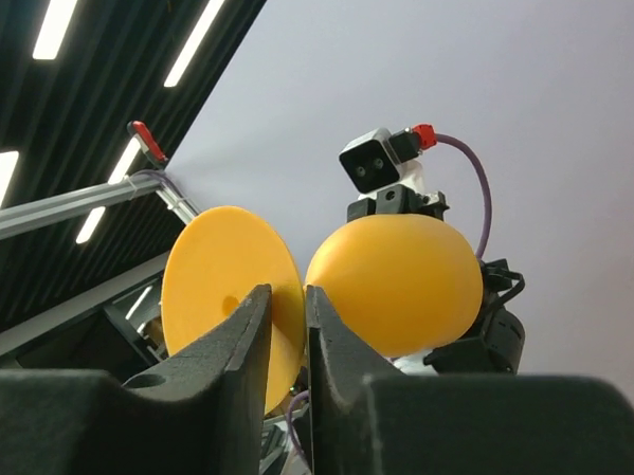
Behind point (207, 29), at a greater camera distance, sits point (173, 113), by 47 centimeters.
The camera is separated from point (486, 152) by 67 centimeters.
The estimated depth of point (449, 358) from the camera is 39 centimeters.
Comparing how far point (192, 193) and point (140, 80) are from the camera, the nearer is point (192, 193).
From the viewpoint of this photo, point (8, 66) is 188 centimeters away.
Taking depth into account, point (140, 80) and point (207, 29) are 50 centimeters apart.
